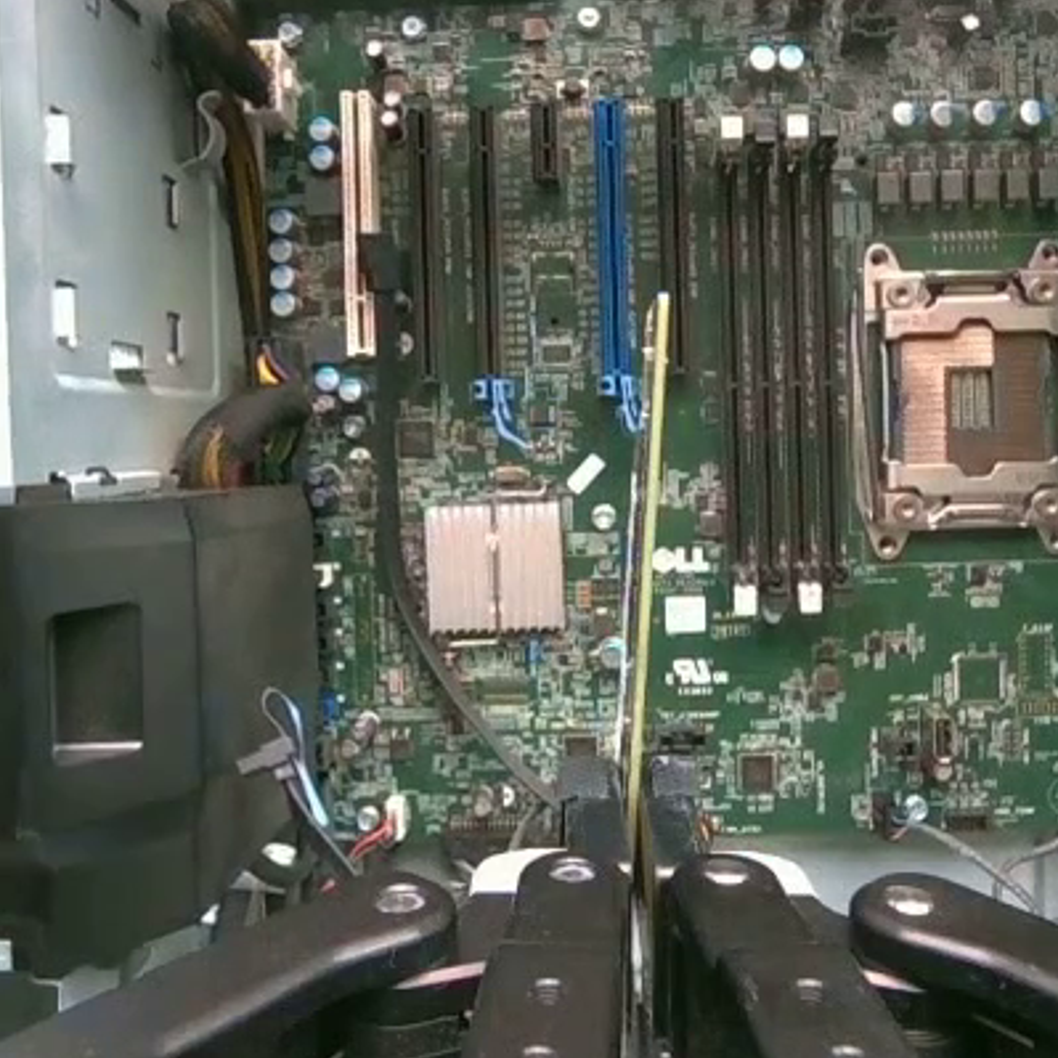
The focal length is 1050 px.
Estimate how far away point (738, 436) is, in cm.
34.3
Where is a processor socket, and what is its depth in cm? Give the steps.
Pixel: (971, 399)
Edge pixels: (971, 271), (979, 525)
Size in the image = sqrt((979 - 971)^2 + (525 - 271)^2) = 254 px
Real size: about 8.3 cm
Distance = focal length * real size / size in the image = 1050 * 8.3 / 254 = 34.3 cm
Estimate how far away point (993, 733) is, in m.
0.345
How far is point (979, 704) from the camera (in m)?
0.345
